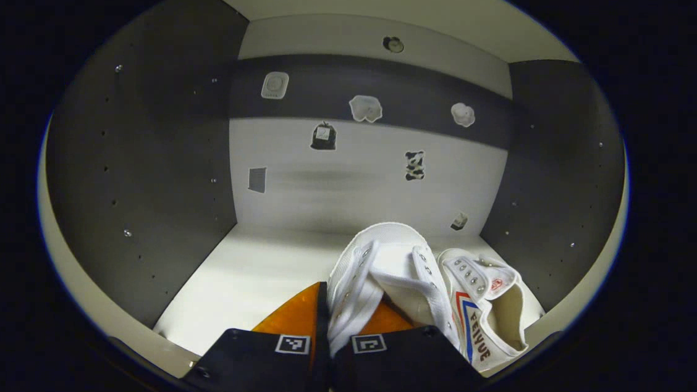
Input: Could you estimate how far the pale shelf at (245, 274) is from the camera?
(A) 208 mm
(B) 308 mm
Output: A
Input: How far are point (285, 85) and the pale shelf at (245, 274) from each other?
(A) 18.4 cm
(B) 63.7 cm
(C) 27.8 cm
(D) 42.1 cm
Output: C
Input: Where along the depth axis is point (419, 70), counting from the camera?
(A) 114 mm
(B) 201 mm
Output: B
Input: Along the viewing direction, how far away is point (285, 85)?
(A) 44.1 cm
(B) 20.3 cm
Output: B
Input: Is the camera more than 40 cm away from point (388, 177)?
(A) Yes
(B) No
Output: B
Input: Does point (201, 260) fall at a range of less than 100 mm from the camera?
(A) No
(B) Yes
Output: A
